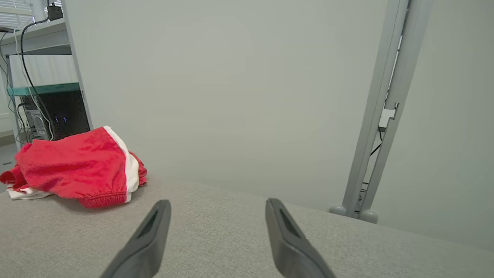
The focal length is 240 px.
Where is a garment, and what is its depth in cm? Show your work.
Position in the image: (75, 169)
Endpoints: (7, 185), (140, 159)
Apparent size = √((140 − 7)² + (185 − 159)²) = 136 px
Real size ≈ 24.7 cm
Distance = focal length × real size / apparent size = 240 × 24.7 / 136 = 43.6 cm
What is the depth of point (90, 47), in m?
0.81
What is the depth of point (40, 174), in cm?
39.4
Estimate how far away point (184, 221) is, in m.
0.32
